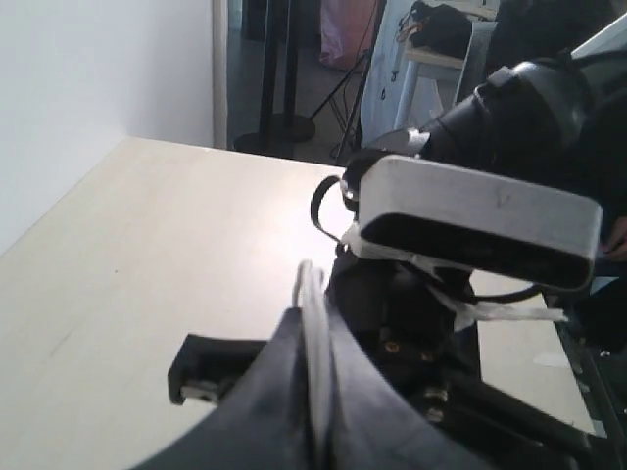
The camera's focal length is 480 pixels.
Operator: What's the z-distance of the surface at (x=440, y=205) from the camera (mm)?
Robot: 175 mm
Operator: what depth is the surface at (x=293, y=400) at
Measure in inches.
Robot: 3.0 in
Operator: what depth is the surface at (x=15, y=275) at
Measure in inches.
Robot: 22.6 in
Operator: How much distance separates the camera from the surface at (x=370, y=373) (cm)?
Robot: 8.5 cm
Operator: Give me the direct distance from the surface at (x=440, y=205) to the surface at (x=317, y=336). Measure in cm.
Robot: 9.3 cm
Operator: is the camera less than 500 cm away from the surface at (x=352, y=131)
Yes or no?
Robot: yes
